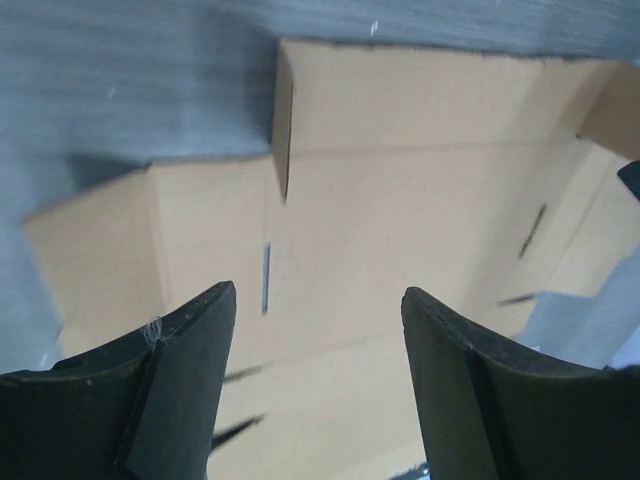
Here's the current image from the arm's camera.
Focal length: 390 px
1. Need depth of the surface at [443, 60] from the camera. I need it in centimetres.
22.5 cm
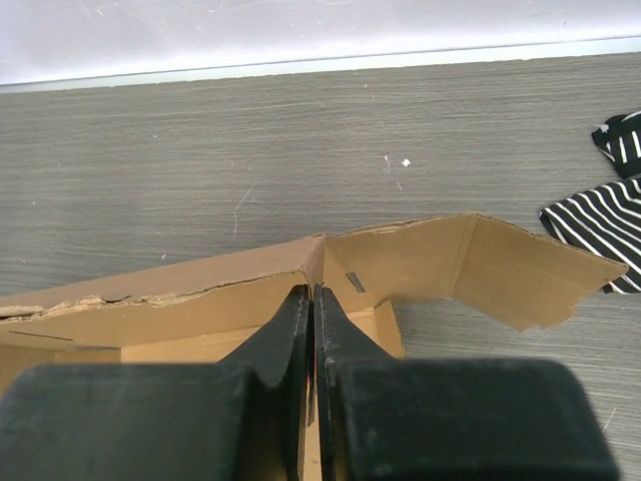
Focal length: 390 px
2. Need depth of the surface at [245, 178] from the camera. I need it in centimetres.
40.7 cm
